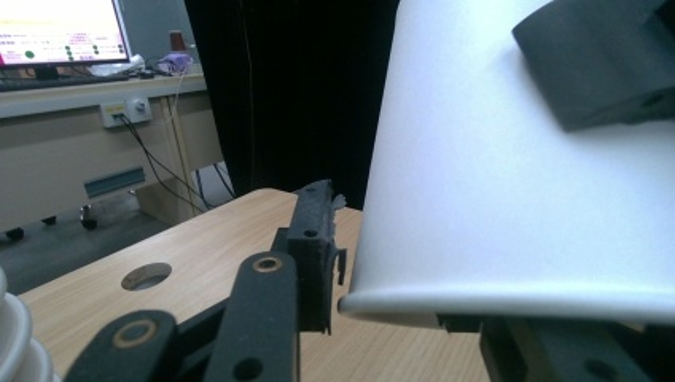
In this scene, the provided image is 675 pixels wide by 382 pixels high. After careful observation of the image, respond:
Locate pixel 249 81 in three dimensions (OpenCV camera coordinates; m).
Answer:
(-0.339, -0.418, 1.318)

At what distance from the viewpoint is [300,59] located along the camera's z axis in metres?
1.326

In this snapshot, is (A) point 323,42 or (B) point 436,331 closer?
(B) point 436,331

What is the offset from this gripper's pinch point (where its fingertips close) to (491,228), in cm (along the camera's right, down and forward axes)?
(2.0, 0.0, -4.6)

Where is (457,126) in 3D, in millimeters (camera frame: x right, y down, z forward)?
(29, -16, 84)

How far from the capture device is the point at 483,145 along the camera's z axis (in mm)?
80

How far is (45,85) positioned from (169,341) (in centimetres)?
161.6

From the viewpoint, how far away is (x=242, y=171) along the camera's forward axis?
4.765ft

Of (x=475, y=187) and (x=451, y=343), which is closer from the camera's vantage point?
(x=475, y=187)

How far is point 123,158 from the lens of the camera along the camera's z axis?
1.355 metres

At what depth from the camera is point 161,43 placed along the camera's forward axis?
192.4 centimetres

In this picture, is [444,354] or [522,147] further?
[444,354]

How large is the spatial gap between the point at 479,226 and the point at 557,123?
2.9cm

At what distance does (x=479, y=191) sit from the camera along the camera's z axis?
0.255 ft

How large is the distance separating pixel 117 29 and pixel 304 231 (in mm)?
2019

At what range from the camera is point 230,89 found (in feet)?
4.297

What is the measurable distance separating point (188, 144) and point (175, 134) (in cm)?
7.6

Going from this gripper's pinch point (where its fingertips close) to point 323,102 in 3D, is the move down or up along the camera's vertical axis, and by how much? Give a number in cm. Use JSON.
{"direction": "up", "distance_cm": 34.9}

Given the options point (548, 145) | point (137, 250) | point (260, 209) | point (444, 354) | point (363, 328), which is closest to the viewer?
point (548, 145)

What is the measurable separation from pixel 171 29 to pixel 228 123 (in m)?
1.036

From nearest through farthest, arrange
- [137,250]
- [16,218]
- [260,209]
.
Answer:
[137,250], [260,209], [16,218]

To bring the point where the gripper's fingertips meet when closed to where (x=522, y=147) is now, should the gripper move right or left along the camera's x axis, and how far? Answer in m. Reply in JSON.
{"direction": "right", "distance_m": 0.032}

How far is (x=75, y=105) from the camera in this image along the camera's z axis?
1188 mm

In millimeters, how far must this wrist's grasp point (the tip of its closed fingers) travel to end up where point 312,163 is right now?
1393

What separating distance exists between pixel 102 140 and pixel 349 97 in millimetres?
937

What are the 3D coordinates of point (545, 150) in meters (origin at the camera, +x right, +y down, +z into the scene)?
(0.045, -0.009, 0.075)

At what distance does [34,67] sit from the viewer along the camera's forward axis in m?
1.416
